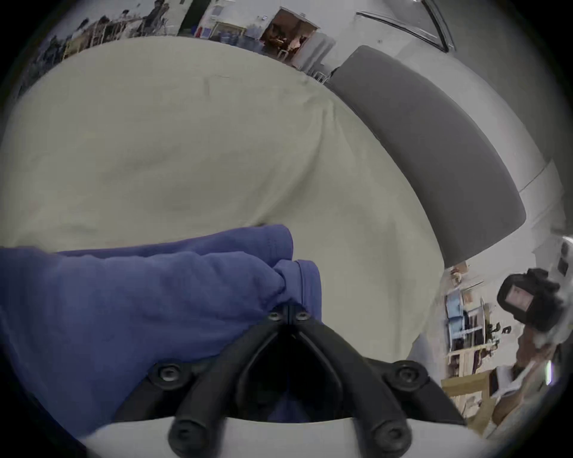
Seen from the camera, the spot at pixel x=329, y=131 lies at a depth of 371 millimetres.
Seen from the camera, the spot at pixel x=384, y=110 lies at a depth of 686 millimetres.
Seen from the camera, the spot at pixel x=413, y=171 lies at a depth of 635 millimetres.
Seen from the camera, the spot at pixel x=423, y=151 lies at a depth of 571 millimetres.
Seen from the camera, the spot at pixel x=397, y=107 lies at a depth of 621 millimetres.
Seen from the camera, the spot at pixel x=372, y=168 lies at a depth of 409 millimetres.
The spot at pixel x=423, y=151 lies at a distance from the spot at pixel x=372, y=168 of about 481 millimetres.
